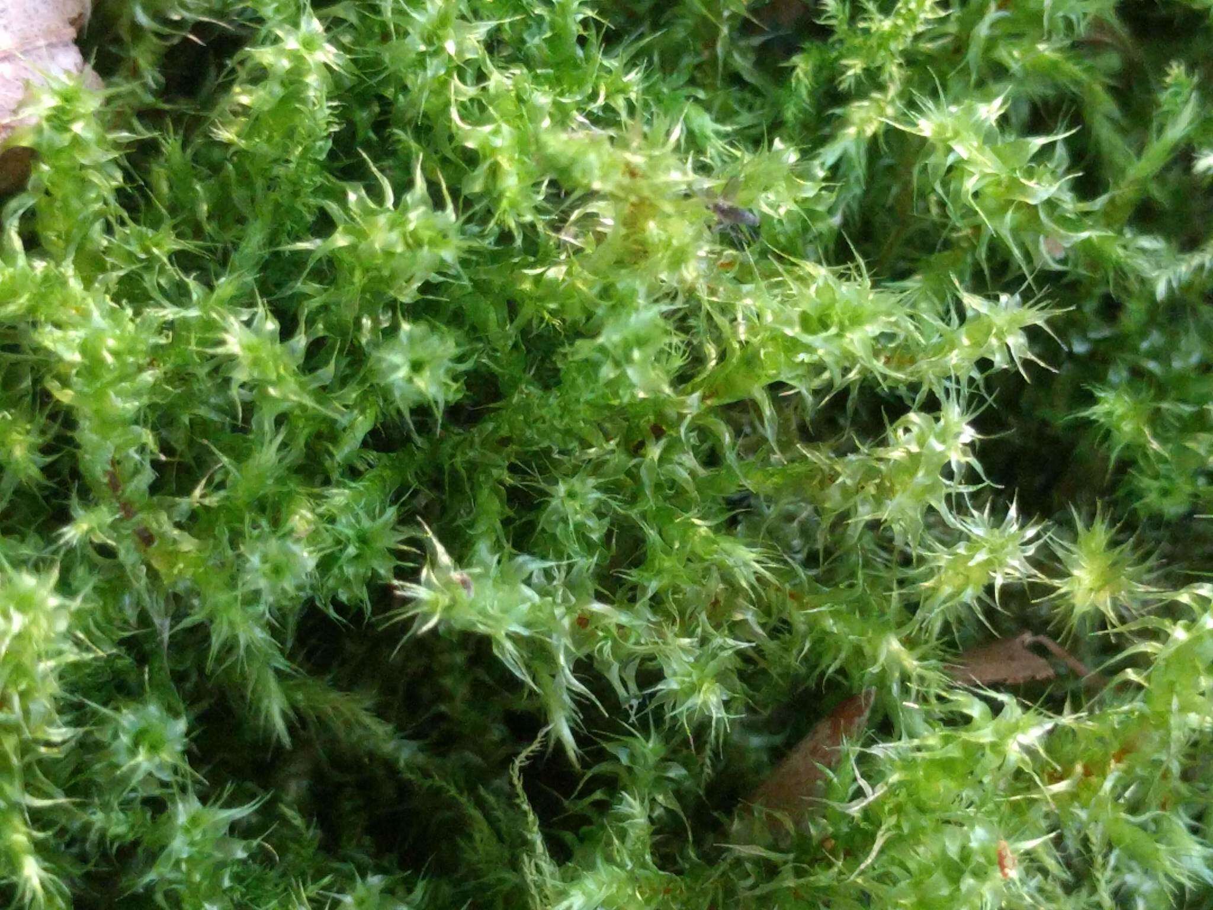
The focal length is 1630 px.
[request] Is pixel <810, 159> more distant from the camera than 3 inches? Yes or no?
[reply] yes
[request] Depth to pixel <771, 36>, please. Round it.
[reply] about 4 inches
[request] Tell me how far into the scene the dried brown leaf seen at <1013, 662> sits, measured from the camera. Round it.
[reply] about 4 inches
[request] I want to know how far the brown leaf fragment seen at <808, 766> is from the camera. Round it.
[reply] about 4 inches
